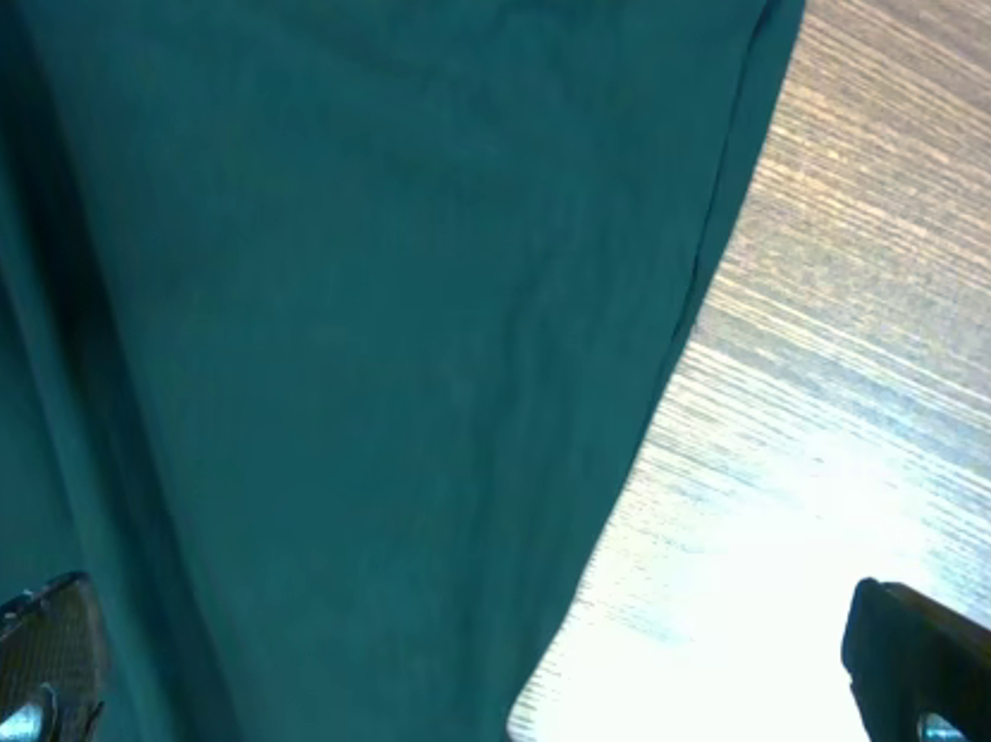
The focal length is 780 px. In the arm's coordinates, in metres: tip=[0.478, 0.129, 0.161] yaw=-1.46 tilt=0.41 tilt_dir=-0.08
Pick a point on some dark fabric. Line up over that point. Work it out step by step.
Dark fabric: pixel (242, 189)
Spot straight below the gripper: (450, 424)
Gap right in the picture ≈ -0.070 m
Gap up in the picture ≈ 0.078 m
Picture right, in the arm's axes = (cos(yaw), sin(yaw)) = (cos(-1.46), sin(-1.46)) = (0.111, -0.994)
Picture up, in the arm's axes = (-sin(yaw), cos(yaw)) = (0.994, 0.111)
Move = gap right × picture right + gap up × picture up = -0.070 × (0.111, -0.994) + 0.078 × (0.994, 0.111) = (0.070, 0.078) m
Goal = tip + move = (0.478, 0.129) + (0.070, 0.078) = (0.548, 0.207) m
Distance to move = √(0.070² + 0.078²) = 0.105 m
Lined up before moving (within 0.02 m)? 0.105 ≥ 0.02, so no
